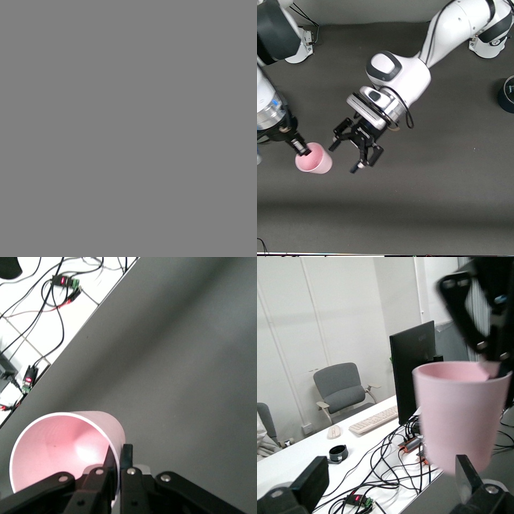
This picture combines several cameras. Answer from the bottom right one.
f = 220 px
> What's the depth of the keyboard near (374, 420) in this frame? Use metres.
It's roughly 1.172 m from the lens.
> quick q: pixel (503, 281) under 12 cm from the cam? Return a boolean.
False
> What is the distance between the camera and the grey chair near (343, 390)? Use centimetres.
Roughly 221.0 cm from the viewpoint.
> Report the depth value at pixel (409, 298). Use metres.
Depth: 2.252 m.
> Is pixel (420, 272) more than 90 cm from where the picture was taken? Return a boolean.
True
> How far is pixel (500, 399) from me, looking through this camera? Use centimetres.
19.5 cm, roughly.
